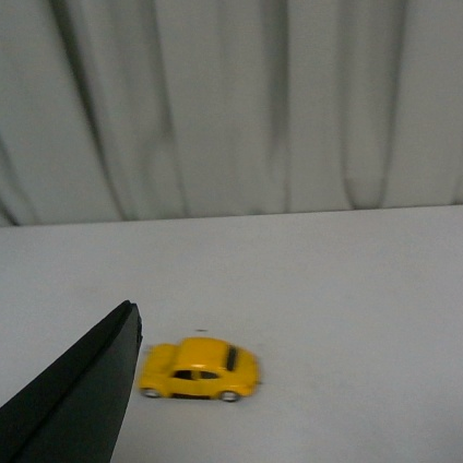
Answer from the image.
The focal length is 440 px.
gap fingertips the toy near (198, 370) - 286 mm
